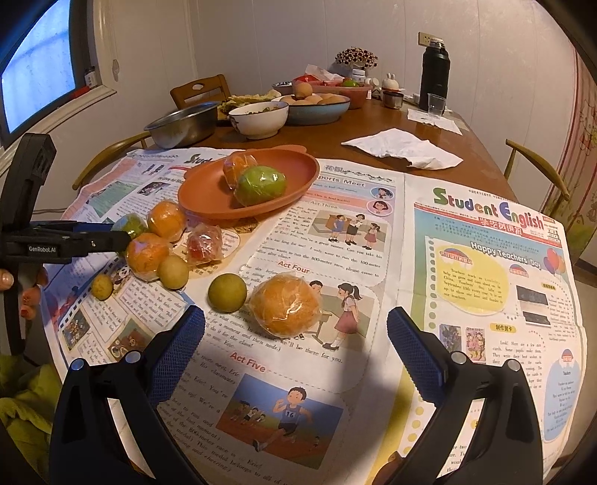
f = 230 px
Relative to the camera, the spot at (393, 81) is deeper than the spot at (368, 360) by 47.7 centimetres.
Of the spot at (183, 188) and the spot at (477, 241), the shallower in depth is the spot at (477, 241).
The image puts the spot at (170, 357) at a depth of 7.2 centimetres.
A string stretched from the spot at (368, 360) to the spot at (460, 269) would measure 11.6 centimetres.
